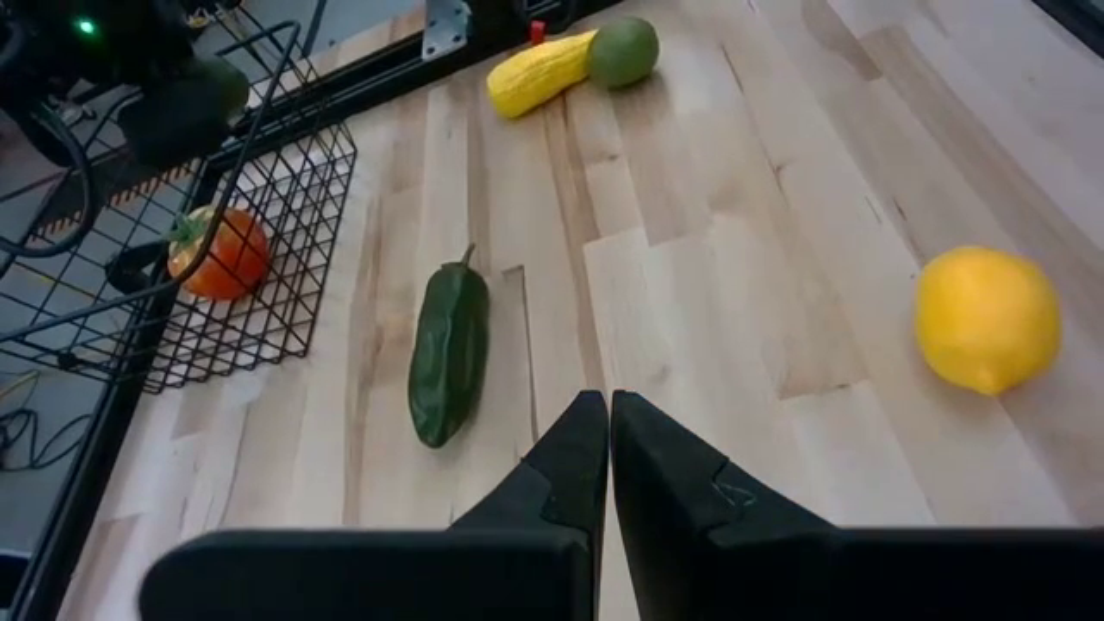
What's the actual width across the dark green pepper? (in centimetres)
4.5
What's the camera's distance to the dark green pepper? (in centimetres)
33.9
